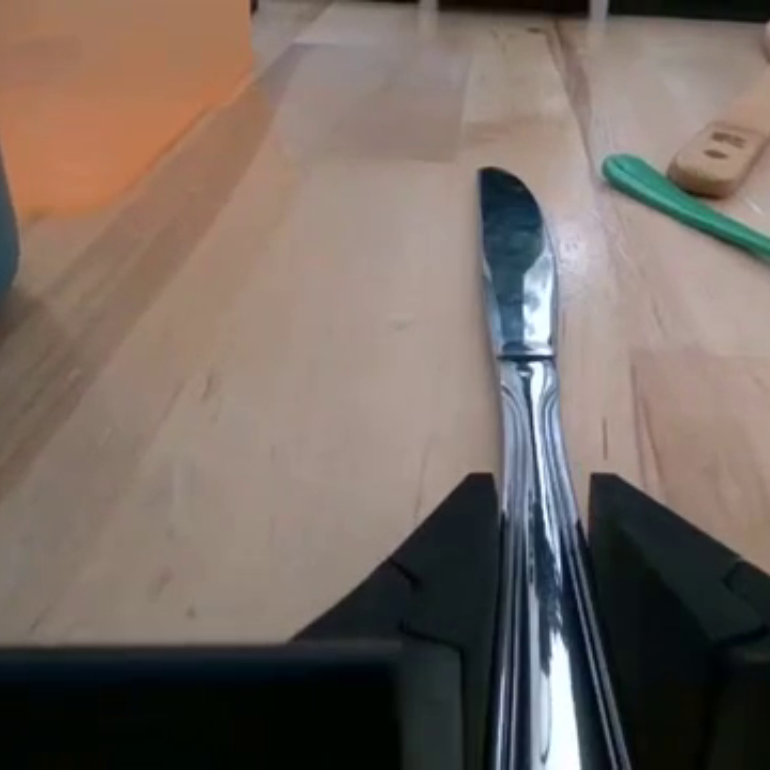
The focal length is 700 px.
Question: If paper is unrolled rightward across the image from beyond both, which of the silver knife at (x=518, y=364) or the green-handled utensil at (x=721, y=223) vanishes under it first?
Answer: the silver knife

Question: To bring the green-handled utensil at (x=721, y=223) and the gripper together by moving only the gripper, which way should it go in the camera view: right or left?
Answer: right

Question: With the camera turning leftward, would whatever is at the centre of the current view leave the shot later or earlier than the silver knife at (x=518, y=364)?
Answer: later

